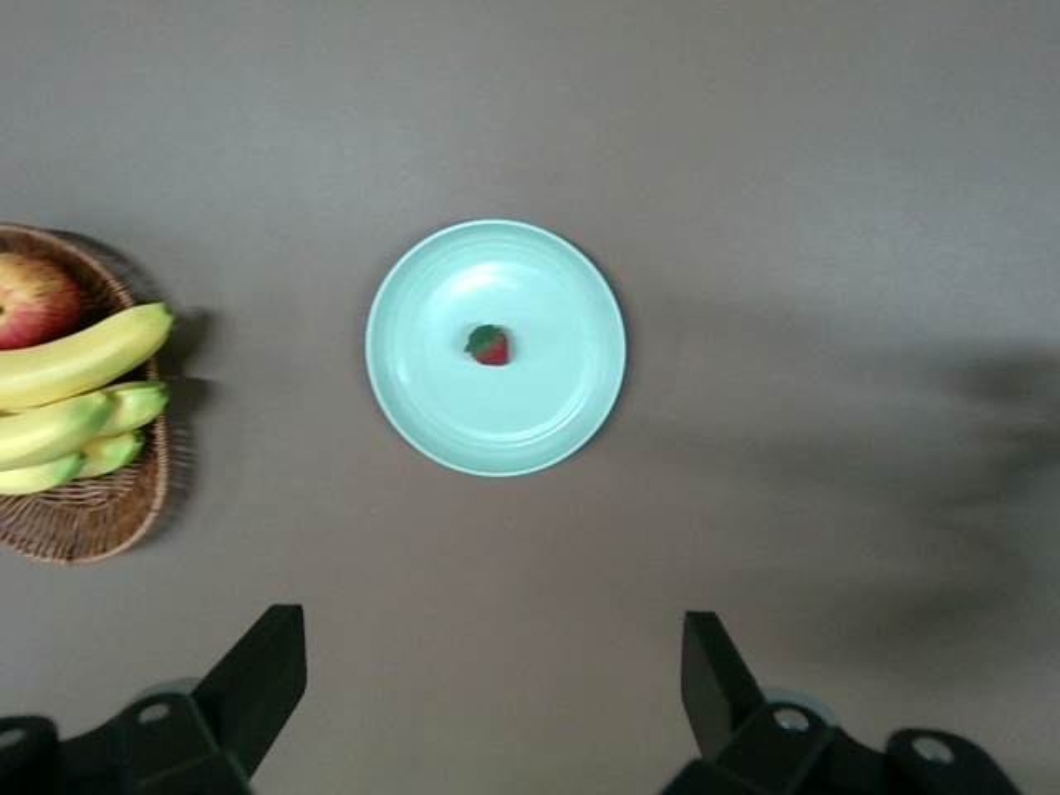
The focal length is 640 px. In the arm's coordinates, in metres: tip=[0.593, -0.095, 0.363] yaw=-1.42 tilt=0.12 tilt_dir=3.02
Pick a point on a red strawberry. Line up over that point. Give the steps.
Red strawberry: pixel (487, 343)
Going straight down, the gripper lands at: (537, 390)
Gap right in the picture ≈ -0.035 m
Gap up in the picture ≈ 0.042 m
Picture right, in the arm's axes = (cos(yaw), sin(yaw)) = (cos(-1.42), sin(-1.42)) = (0.150, -0.989)
Picture up, in the arm's axes = (-sin(yaw), cos(yaw)) = (0.989, 0.150)
Move = gap right × picture right + gap up × picture up = -0.035 × (0.150, -0.989) + 0.042 × (0.989, 0.150) = (0.036, 0.041) m
Goal = tip + move = (0.593, -0.095) + (0.036, 0.041) = (0.629, -0.054) m
Length of the move = √(0.036² + 0.041²) = 0.055 m
Lined up to begin with (within 0.02 m)? 0.055 ≥ 0.02, so no
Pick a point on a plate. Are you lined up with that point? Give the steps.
Plate: pixel (487, 421)
Going straight down, the gripper lands at: (537, 390)
Gap right in the picture ≈ -0.040 m
Gap up in the picture ≈ -0.024 m
Picture right, in the arm's axes = (cos(yaw), sin(yaw)) = (cos(-1.42), sin(-1.42)) = (0.150, -0.989)
Picture up, in the arm's axes = (-sin(yaw), cos(yaw)) = (0.989, 0.150)
Move = gap right × picture right + gap up × picture up = -0.040 × (0.150, -0.989) + (-0.024) × (0.989, 0.150) = (-0.030, 0.036) m
Goal = tip + move = (0.593, -0.095) + (-0.030, 0.036) = (0.563, -0.059) m
Length of the move = √((-0.030)² + 0.036²) = 0.047 m
Lined up (within 0.02 m)? 0.047 ≥ 0.02, so no
